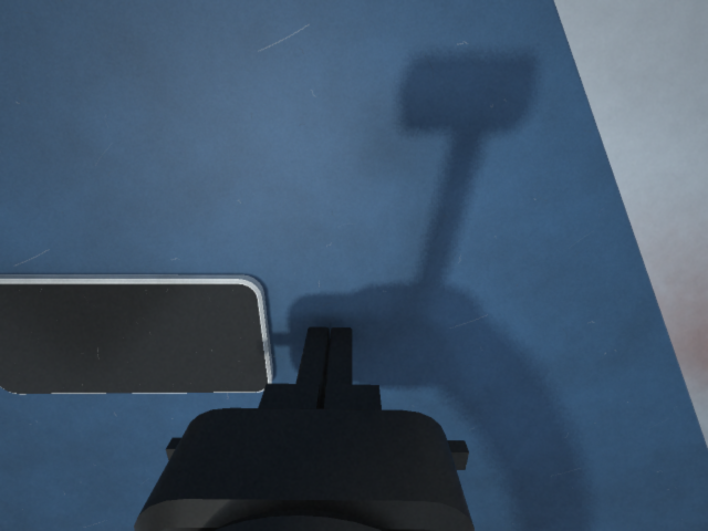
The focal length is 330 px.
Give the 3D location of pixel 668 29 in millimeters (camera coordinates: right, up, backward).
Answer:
(810, 608, -842)

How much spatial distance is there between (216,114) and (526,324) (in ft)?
0.638

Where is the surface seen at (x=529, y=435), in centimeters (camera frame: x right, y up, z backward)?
(12.3, -11.9, -22.9)

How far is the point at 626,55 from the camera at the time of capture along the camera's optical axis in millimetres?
865

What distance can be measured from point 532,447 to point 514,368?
7.8 centimetres

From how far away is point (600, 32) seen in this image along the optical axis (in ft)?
2.763

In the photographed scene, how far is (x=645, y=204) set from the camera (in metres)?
1.033

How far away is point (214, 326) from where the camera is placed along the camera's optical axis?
17.7 centimetres

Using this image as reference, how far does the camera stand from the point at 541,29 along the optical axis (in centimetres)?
13.1

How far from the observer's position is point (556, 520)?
27.3cm

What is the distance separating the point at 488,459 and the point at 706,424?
6.522ft

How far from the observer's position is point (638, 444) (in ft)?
0.773

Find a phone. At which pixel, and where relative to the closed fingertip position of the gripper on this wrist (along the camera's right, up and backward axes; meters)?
[133,334], offset (-0.106, 0.007, 0.011)

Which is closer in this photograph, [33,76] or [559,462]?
[33,76]

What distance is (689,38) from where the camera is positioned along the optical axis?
33.51 inches

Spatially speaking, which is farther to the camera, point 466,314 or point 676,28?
point 676,28

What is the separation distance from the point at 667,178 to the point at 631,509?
1135 millimetres

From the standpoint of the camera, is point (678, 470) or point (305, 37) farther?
point (678, 470)
